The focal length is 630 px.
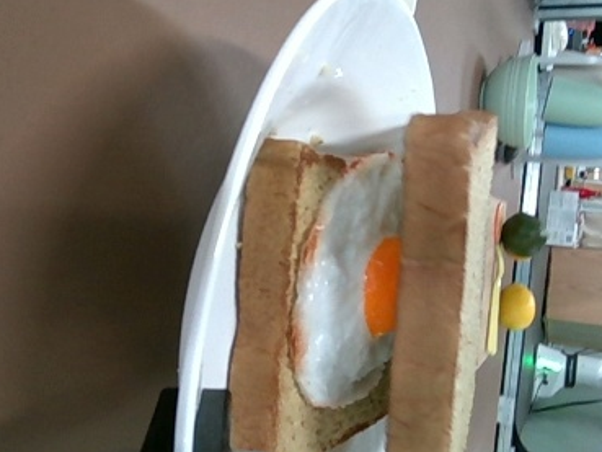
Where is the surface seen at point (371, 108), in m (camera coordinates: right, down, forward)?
(0.026, -0.045, 0.243)

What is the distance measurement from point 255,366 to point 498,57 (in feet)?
2.797

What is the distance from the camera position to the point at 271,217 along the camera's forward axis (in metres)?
0.183

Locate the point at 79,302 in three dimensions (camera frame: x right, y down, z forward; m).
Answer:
(-0.065, 0.022, 0.180)

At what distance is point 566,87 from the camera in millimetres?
1086

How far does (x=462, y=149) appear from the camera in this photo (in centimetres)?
17.0

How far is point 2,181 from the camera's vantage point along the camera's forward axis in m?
0.149

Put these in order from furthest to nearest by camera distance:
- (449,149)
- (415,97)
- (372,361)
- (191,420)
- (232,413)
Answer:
(415,97) > (372,361) > (232,413) > (449,149) > (191,420)

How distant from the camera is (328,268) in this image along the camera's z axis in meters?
0.195

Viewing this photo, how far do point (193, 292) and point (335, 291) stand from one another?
0.077 metres

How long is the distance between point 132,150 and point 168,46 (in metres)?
0.039

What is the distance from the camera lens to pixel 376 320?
0.700ft

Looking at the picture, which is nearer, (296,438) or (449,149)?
(449,149)

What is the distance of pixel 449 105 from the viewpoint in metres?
0.641

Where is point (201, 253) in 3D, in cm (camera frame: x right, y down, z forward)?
(-2.1, 0.6, 13.5)

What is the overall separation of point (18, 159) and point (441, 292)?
12.0 cm

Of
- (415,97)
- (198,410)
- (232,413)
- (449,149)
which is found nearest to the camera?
(198,410)

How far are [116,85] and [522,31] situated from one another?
1.156 m

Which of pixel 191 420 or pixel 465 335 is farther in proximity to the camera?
pixel 465 335

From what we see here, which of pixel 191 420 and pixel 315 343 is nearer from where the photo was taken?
pixel 191 420

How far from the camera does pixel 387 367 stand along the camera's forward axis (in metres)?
0.236

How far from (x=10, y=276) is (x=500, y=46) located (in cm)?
91.2

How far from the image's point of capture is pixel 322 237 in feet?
0.630
